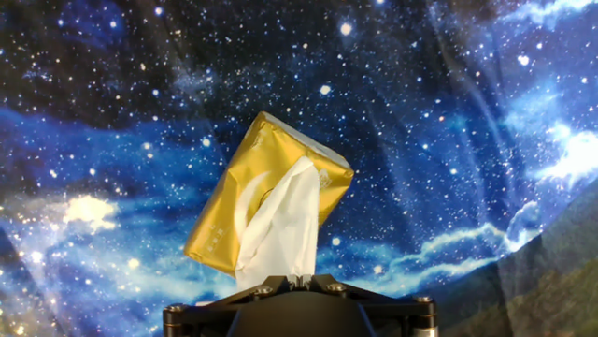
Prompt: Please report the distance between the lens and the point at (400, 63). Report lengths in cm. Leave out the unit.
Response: 37.7

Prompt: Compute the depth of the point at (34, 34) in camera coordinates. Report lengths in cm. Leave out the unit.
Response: 34.5

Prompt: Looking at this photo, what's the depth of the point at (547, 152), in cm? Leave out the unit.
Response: 40.9

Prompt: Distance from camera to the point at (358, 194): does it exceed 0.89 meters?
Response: nope

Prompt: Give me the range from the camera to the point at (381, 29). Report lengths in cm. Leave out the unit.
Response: 36.9

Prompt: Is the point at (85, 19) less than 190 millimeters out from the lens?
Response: nope

